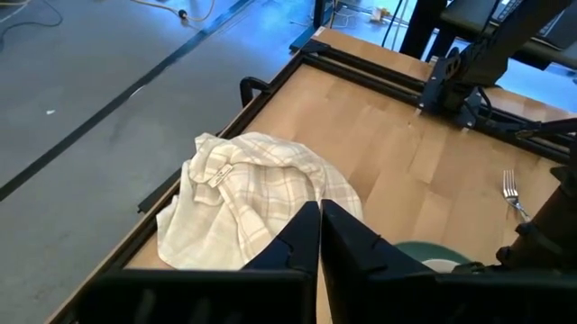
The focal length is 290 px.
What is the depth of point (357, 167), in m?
0.580
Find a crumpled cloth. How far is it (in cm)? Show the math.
Position in the image: (243, 198)
Opposite edges: (171, 202), (358, 198)
Size in pixels = √((358 - 171)² + (202 - 198)²) = 187 px
Real size ≈ 32.1 cm
Distance = focal length · real size / size in pixels = 290 · 32.1 / 187 = 49.8 cm
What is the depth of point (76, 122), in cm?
169.6
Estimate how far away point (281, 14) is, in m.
2.438
